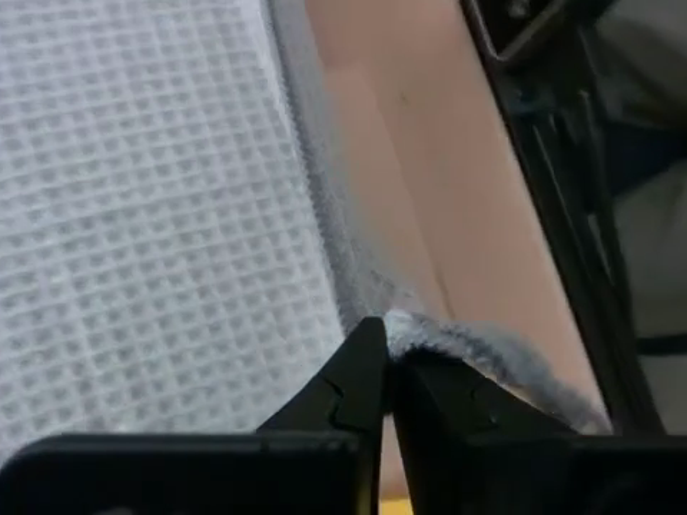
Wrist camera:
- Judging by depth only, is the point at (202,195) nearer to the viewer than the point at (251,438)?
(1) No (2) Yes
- (1)
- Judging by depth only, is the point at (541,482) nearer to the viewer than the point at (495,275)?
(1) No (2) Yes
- (2)
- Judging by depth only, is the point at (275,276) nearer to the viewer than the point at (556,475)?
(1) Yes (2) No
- (2)
